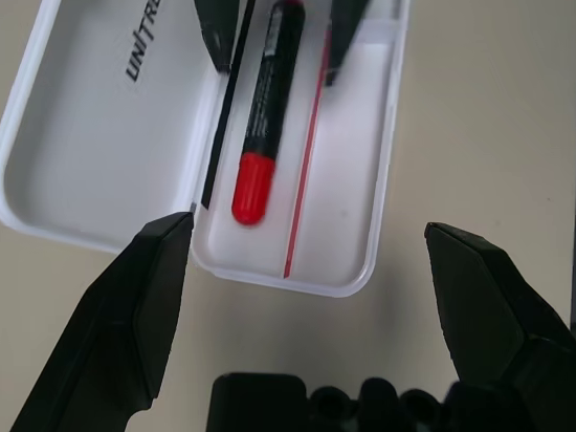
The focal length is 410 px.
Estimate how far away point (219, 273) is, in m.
0.200
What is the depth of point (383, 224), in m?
0.194
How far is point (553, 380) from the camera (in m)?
0.071
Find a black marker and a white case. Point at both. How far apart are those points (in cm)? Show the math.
Black marker: pixel (266, 101), depth ≈ 20.8 cm
White case: pixel (345, 245), depth ≈ 19.5 cm
Difference across the image ≈ 8.1 cm
Depth difference = 20.8 - 19.5 = 1.3 cm
Distance = √(difference across the image² + depth difference²) = √(8.1² + 1.3²) = 8.2 cm
